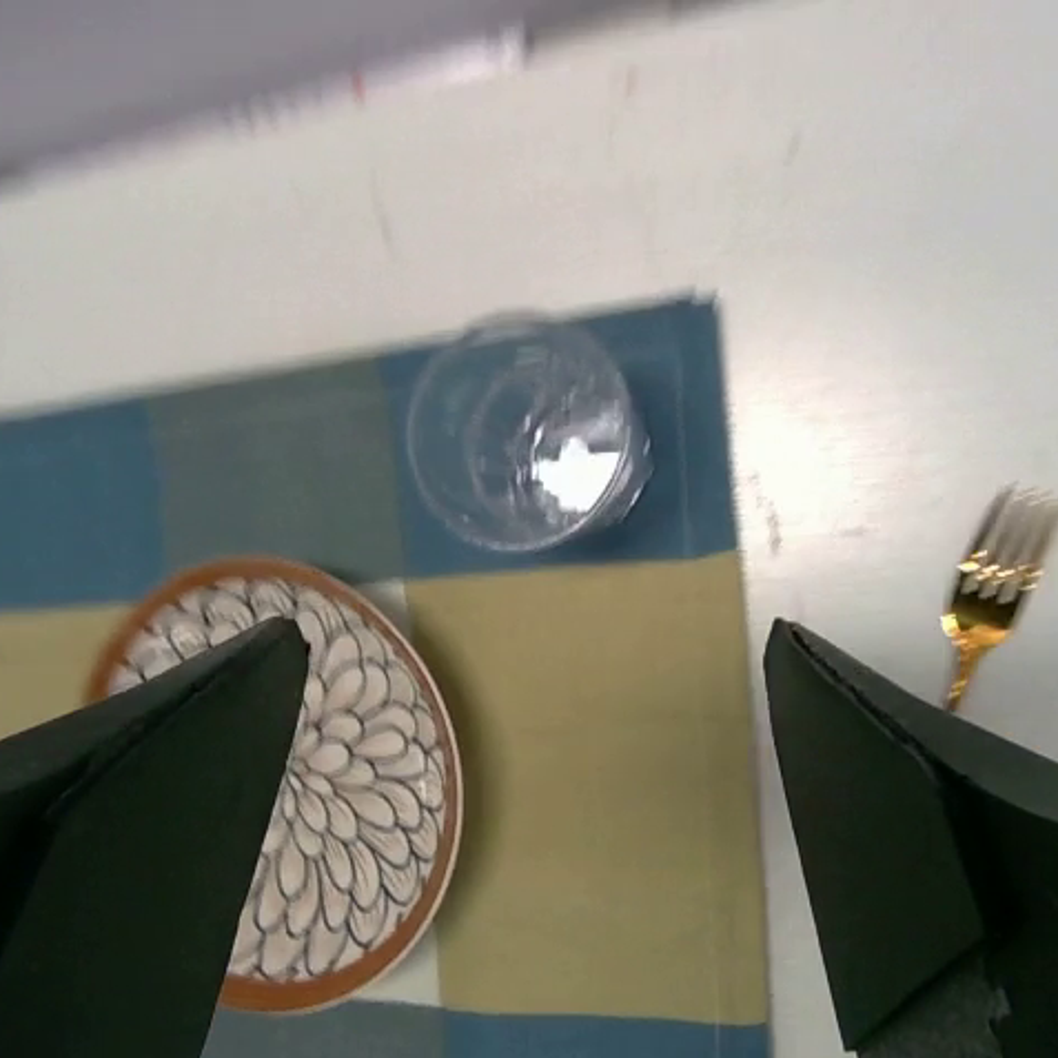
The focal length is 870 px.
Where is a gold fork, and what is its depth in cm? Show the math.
Pixel: (1001, 566)
Edge pixels: (956, 577), (1018, 611)
Apparent size = sqrt((1018 - 956)^2 + (611 - 577)^2) = 71 px
Physical size ≈ 2.7 cm
Depth = focal length * physical size / apparent size = 870 * 2.7 / 71 = 33.1 cm
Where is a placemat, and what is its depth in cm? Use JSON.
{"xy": [597, 937], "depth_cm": 37.8}
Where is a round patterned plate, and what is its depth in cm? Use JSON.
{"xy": [364, 826], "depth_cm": 40.6}
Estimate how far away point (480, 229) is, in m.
0.405
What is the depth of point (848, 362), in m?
0.359
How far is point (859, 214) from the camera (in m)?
0.359
